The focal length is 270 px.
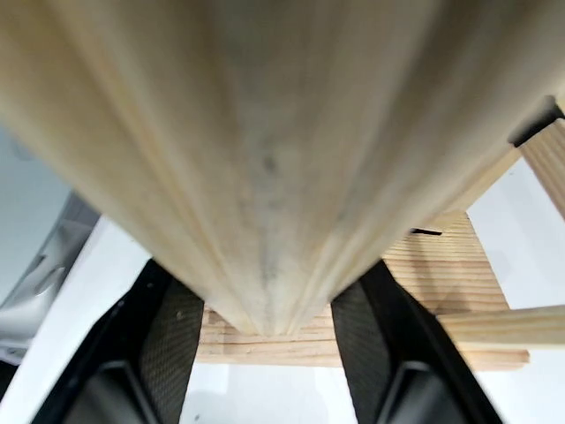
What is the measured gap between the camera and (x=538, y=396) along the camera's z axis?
0.191m

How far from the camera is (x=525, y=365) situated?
0.658ft

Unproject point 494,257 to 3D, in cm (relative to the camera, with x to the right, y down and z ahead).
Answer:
(20.6, 2.9, 25.4)

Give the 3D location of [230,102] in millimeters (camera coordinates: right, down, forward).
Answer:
(-7, -18, 39)

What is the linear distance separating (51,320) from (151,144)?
0.768 ft

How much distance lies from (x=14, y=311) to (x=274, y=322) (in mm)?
240

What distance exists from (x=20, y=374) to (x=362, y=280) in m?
0.248

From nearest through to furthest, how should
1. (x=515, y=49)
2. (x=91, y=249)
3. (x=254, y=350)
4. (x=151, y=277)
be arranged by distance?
1. (x=515, y=49)
2. (x=151, y=277)
3. (x=254, y=350)
4. (x=91, y=249)

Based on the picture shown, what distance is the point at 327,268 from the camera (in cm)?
6.4

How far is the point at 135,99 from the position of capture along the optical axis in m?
0.040

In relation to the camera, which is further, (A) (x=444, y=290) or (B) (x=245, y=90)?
(A) (x=444, y=290)

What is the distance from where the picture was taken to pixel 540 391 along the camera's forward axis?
0.192 meters

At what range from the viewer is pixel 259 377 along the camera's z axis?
0.620 ft

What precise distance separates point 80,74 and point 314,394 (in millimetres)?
209

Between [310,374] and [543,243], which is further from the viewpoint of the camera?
[543,243]

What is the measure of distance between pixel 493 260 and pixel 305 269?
27.4 cm

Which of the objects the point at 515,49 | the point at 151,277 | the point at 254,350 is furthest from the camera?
the point at 254,350

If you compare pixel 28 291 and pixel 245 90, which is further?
pixel 28 291

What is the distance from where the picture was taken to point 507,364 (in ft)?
0.632

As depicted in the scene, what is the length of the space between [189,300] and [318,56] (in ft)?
0.214

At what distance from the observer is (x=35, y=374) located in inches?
7.22

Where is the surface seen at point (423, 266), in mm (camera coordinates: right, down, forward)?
(121, 33, 222)

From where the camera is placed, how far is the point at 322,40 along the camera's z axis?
35 mm
